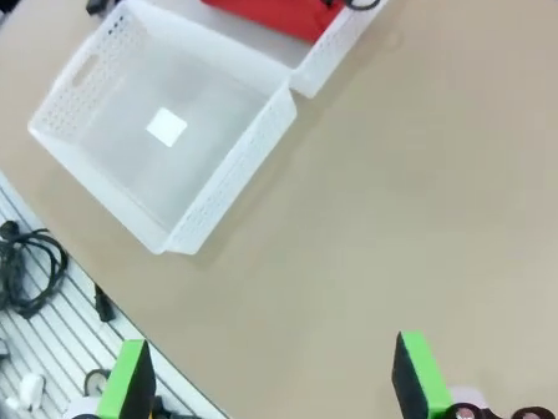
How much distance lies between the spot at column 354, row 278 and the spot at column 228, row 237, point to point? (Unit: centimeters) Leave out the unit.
13.9
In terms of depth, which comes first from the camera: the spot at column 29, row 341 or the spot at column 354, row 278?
spot at column 354, row 278
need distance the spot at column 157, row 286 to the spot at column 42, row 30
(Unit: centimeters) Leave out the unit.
54.8
